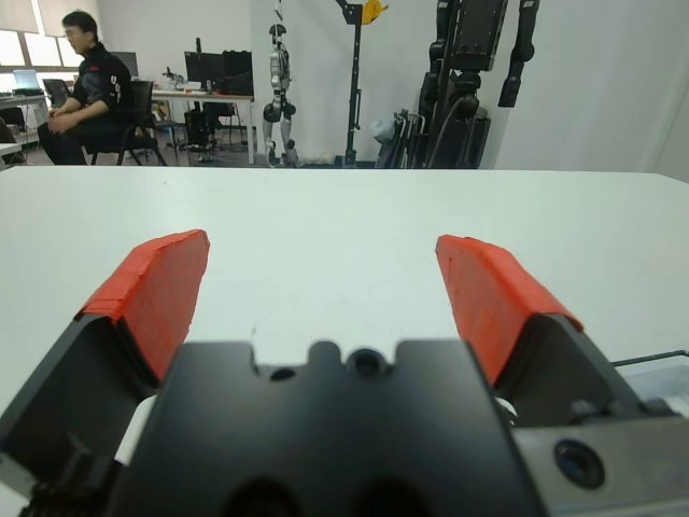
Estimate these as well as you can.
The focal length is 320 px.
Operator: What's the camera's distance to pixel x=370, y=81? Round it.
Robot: 109 in
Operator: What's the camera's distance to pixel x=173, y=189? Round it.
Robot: 19 in
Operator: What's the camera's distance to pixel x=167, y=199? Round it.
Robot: 18 in
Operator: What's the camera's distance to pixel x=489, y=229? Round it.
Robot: 16 in
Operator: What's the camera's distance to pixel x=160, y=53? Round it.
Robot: 139 in
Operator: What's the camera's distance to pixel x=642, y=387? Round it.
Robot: 7 in
